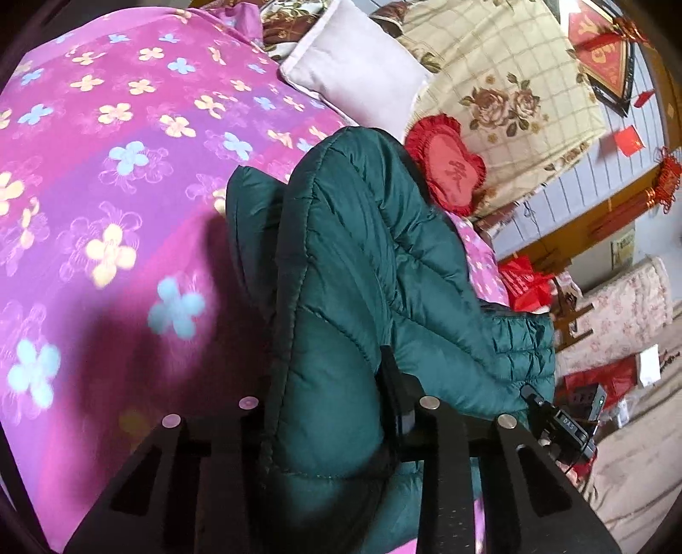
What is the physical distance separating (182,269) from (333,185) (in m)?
0.110

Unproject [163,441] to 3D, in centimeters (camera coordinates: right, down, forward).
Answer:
(-5.2, 4.6, 5.4)

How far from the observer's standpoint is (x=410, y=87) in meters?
0.574

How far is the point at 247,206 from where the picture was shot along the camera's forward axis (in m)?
0.142

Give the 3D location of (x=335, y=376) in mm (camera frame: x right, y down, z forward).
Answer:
(-2, 28, 79)

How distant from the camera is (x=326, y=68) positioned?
0.430 metres

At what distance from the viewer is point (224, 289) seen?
0.549ft

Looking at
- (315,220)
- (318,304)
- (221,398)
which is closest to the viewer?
(318,304)

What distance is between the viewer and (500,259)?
137.8 centimetres

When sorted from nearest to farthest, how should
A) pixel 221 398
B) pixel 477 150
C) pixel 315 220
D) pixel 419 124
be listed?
pixel 315 220 → pixel 221 398 → pixel 419 124 → pixel 477 150

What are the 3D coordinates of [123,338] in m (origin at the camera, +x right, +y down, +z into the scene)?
(-0.120, 0.029, 0.105)

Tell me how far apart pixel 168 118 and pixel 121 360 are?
22.8cm

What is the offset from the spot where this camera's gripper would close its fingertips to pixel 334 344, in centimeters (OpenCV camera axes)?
(-0.2, -1.5, -4.5)

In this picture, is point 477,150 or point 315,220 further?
point 477,150

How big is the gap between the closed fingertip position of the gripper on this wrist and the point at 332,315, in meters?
0.046

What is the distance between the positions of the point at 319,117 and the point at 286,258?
1.458ft

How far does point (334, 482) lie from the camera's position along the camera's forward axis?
63 millimetres

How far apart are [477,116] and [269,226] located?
1.035 meters

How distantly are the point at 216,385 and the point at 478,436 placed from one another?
138 mm

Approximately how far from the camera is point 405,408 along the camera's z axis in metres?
0.075

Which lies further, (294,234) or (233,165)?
(233,165)

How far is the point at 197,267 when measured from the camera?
0.158m

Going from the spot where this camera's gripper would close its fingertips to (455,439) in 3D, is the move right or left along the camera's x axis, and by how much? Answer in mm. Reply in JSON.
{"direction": "right", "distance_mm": 32}

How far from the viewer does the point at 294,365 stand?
0.077m

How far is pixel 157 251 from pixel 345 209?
12.3cm

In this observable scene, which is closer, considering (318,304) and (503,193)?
(318,304)

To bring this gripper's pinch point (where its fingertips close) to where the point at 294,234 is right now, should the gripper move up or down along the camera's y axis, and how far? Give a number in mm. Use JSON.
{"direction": "up", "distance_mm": 56}
